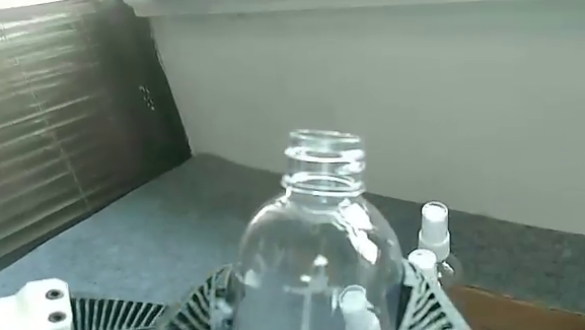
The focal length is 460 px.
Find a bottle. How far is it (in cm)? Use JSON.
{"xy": [316, 240], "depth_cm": 10.9}
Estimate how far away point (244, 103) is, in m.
0.691
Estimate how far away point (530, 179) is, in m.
0.484
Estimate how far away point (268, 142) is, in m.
0.705
